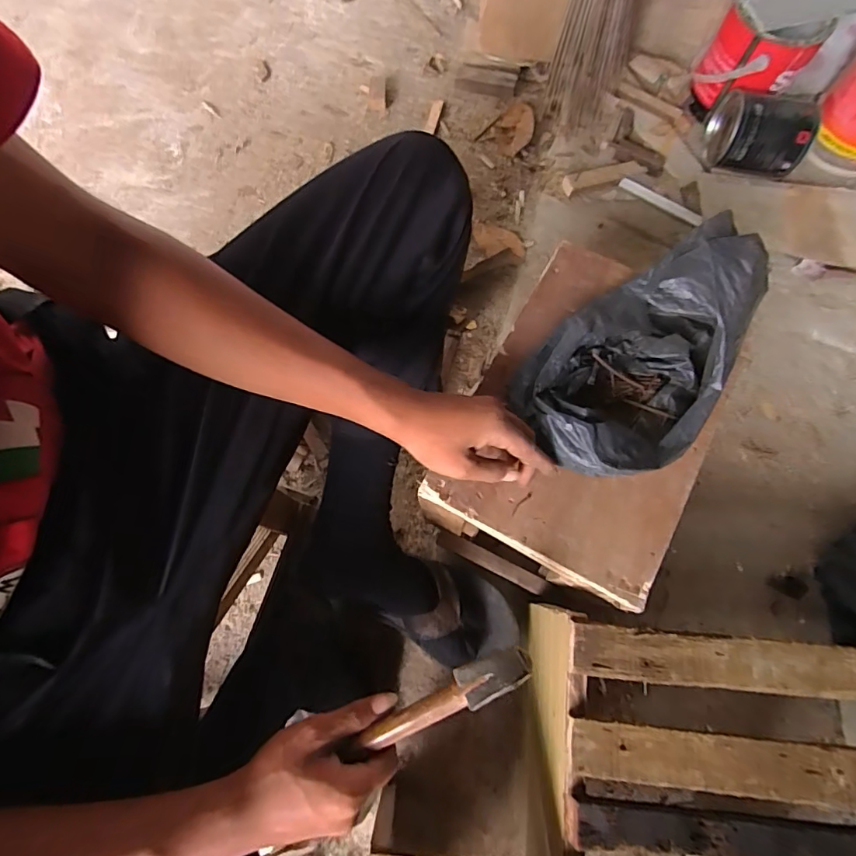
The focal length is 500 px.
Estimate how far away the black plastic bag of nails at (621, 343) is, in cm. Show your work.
Edges: (539, 447), (769, 271)
Physical size ≈ 25.0 cm
Size in the image = sqrt((769 - 539)^2 + (447 - 271)^2) = 290 px
Depth = focal length * physical size / size in the image = 500 * 25.0 / 290 = 43.1 cm
